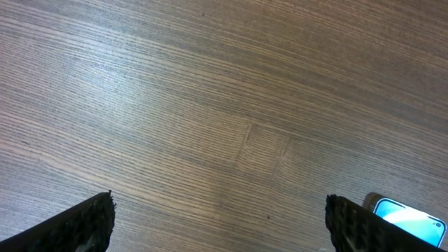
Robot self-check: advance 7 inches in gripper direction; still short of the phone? no
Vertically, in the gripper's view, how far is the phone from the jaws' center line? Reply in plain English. That's 4.1 inches down, gripper frame.
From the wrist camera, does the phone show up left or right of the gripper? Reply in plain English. That's right.
